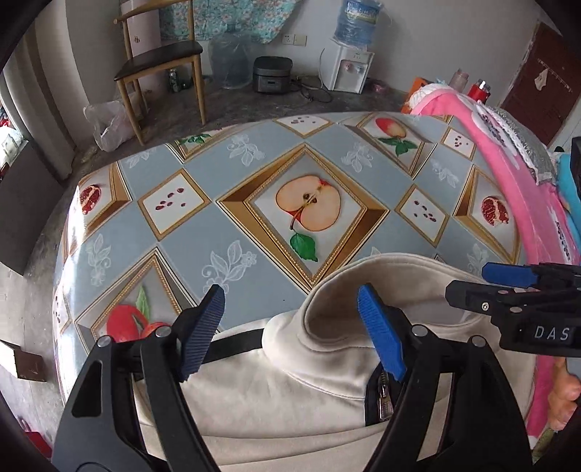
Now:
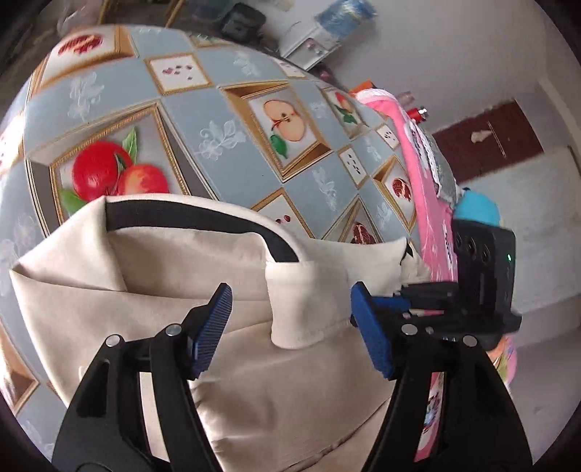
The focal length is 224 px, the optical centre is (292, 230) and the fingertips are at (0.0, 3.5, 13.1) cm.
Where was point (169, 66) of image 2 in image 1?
[161, 198]
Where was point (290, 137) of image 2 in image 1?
[320, 225]
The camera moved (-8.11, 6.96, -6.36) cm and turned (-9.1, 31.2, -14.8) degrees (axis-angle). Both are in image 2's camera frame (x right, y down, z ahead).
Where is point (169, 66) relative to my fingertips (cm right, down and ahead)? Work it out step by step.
Same point in image 1: (161, 198)
Lens distortion: large, but it mostly cancels out here
Corrected for the turn = (161, 198) rotated by (9.1, -31.2, 14.8) degrees = (-107, 29)
Disparity in x = -107 - 169 = -276 px
Pixels from centre = -107 - 292 = -399 px
Depth = (focal length * move right - pixels from centre * move ahead) / disparity = (224 * (-8.11) - (-399) * (-6.36)) / (-276) = (-1816.64 - 2537.64) / (-276) = -4354.28 / (-276) = 15.8 cm
Right of the camera: about -12.8 cm
Down from the camera: about -17.2 cm
From the fingertips = (right, down, depth) - fingertips = (-12.8, -17.2, 15.8) - (0.0, 3.5, 13.1) = (-12.8, -20.7, 2.7) cm
Between the fingers? no
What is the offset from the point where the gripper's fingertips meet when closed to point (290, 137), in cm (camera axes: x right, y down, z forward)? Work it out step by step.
Same point in image 1: (320, 225)
Lens distortion: small
Corrected for the turn = (320, 225) rotated by (9.1, -31.2, 14.8) degrees = (198, 177)
Disparity in x = 198 - 290 = -92 px
Pixels from centre = 198 - 292 = -94 px
Depth = (focal length * move right - pixels from centre * move ahead) / disparity = (224 * (-8.11) - (-94) * (-6.36)) / (-92) = (-1816.64 - 597.84) / (-92) = -2414.48 / (-92) = 26.2 cm
Right of the camera: about -0.2 cm
Down from the camera: about -11.7 cm
From the fingertips = (right, down, depth) - fingertips = (-0.2, -11.7, 26.2) - (0.0, 3.5, 13.1) = (-0.2, -15.2, 13.1) cm
Between the fingers? no
